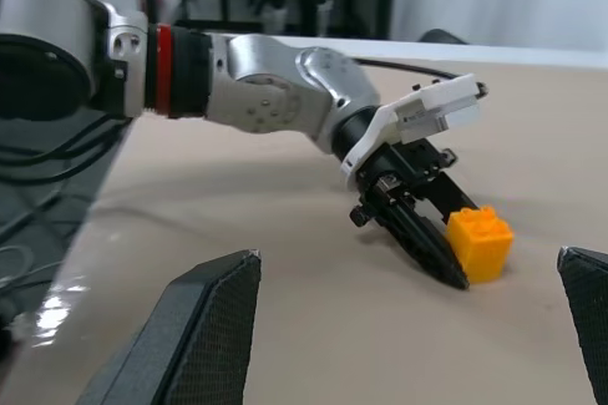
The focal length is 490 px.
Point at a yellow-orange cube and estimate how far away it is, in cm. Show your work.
Position in the image: (479, 237)
Endpoints: (466, 209), (500, 275)
Apparent span = sqrt((500 - 466)**2 + (275 - 209)**2) = 74 px
Actual span ~ 5.2 cm
Distance from the camera = focal length * actual span / apparent span = 490 * 5.2 / 74 = 34.4 cm
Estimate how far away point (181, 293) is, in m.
0.07
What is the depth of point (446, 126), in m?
0.33
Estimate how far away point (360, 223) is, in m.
0.35
